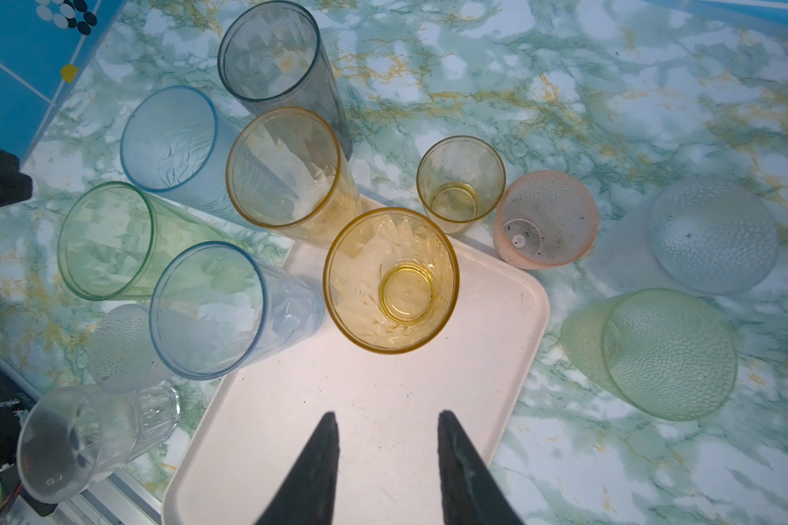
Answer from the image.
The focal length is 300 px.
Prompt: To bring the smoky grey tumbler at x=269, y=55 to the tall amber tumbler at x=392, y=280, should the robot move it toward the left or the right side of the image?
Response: right

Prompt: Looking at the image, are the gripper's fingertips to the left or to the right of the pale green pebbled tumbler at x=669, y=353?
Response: left

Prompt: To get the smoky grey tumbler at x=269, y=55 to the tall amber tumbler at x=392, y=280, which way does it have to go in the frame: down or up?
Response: down

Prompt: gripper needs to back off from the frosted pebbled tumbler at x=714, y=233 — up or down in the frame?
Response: down

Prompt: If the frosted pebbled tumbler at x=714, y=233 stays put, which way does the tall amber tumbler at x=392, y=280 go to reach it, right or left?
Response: right

